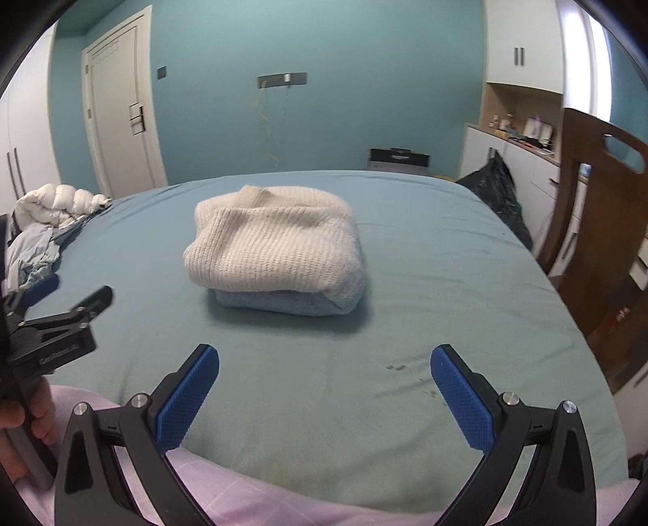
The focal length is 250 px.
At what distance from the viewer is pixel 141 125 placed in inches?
48.81

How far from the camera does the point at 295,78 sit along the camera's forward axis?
1.180 metres

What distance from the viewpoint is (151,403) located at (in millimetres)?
61

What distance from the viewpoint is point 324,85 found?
3.972 feet

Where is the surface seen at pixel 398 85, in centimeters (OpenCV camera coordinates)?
(48.0, -122.8, 119.3)

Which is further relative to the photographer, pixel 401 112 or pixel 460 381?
pixel 401 112

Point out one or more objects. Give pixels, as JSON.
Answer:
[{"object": "pink checked cloth", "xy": [227, 490]}, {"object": "cream knit sweater", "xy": [276, 251]}, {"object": "folded blue garment", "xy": [280, 304]}]

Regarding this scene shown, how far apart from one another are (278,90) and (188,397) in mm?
1693

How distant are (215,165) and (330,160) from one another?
804 millimetres

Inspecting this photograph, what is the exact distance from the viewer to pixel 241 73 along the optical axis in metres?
1.133

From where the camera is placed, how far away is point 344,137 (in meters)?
1.416

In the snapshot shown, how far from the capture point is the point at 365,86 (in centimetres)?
121.0

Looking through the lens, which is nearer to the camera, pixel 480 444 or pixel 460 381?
pixel 480 444

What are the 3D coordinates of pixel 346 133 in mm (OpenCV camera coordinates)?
(142, -919, 1401)

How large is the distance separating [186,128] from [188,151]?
179mm

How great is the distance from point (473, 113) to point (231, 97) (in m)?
1.684

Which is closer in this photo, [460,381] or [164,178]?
[460,381]

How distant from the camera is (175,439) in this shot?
0.061m
